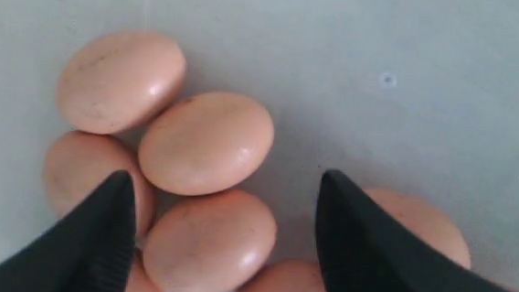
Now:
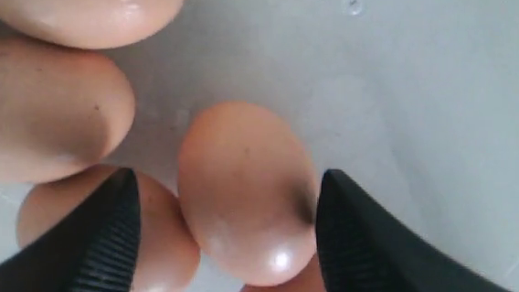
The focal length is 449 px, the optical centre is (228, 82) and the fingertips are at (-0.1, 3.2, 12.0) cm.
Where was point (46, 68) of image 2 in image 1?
[213, 212]
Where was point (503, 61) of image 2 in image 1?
out of view
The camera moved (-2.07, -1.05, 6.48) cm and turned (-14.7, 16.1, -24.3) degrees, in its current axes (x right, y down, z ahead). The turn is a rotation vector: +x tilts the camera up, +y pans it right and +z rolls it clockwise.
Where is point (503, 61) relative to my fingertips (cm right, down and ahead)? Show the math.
Match in image 1: out of view, so can't triangulate
Depth ≈ 15.4 cm
Right of the camera = (x - centre x) × depth / focal length = (503 - 228) × 15.4 / 449 = 9.4 cm
Down from the camera = (y - centre y) × depth / focal length = (61 - 82) × 15.4 / 449 = -0.7 cm
Offset = (right, down, depth) - fingertips = (9.4, -0.7, 15.4) - (-0.1, 3.2, 12.0) = (9.5, -3.9, 3.4) cm
Is that point where the fingertips would close? no
